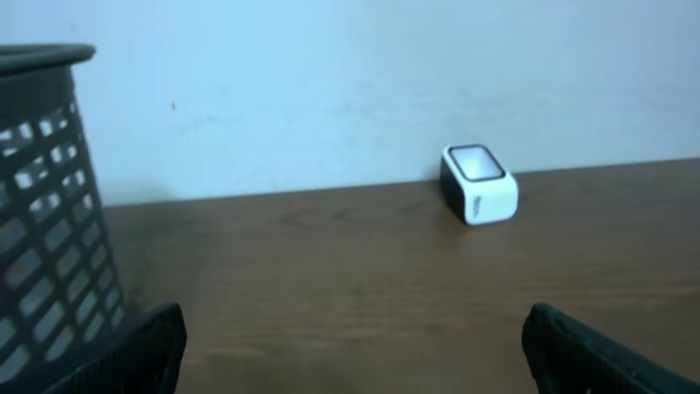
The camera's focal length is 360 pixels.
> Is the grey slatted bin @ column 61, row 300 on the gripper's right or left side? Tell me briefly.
In this image, the grey slatted bin @ column 61, row 300 sits on the gripper's left.
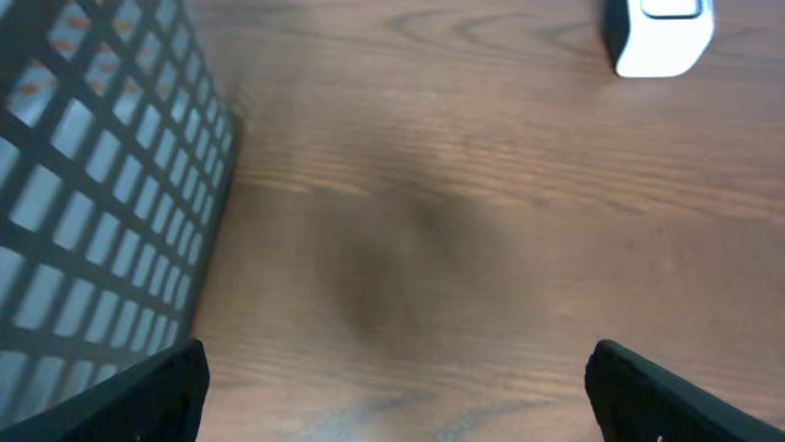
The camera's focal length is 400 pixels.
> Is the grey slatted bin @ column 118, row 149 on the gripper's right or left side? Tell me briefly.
In this image, the grey slatted bin @ column 118, row 149 sits on the gripper's left.
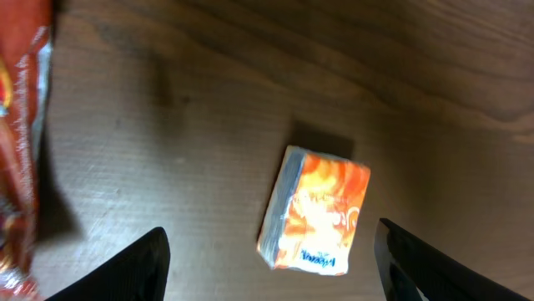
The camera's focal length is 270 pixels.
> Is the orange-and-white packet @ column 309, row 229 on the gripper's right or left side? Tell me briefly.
In this image, the orange-and-white packet @ column 309, row 229 sits on the gripper's right.
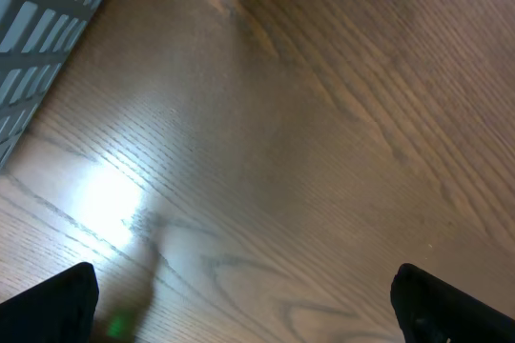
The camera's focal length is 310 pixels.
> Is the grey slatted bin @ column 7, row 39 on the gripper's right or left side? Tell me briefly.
In this image, the grey slatted bin @ column 7, row 39 sits on the gripper's left.
